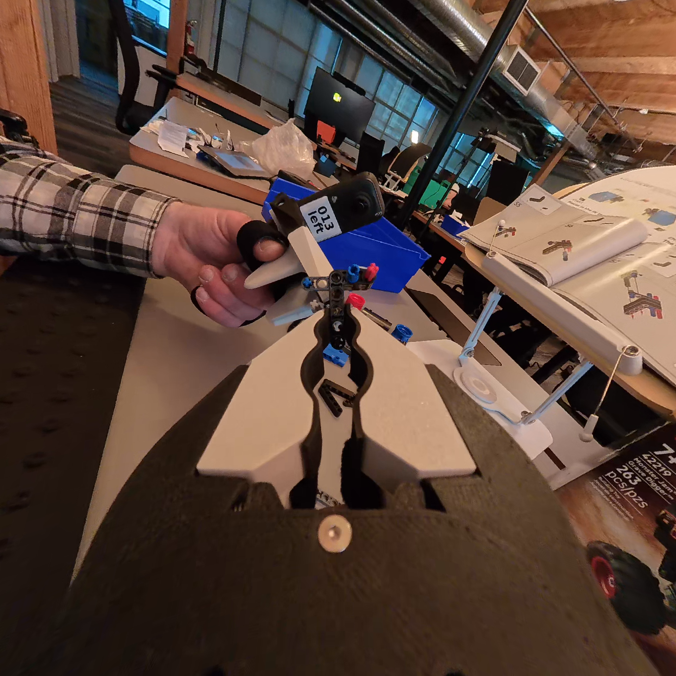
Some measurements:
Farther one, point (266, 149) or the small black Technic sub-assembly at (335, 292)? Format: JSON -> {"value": "point (266, 149)"}
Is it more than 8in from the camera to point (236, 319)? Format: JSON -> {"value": true}
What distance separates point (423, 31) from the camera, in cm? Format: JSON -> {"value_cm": 429.3}
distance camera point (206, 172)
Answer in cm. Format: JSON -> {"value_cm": 63.3}
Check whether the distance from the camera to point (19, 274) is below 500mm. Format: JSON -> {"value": true}
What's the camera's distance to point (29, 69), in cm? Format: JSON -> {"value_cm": 46.0}
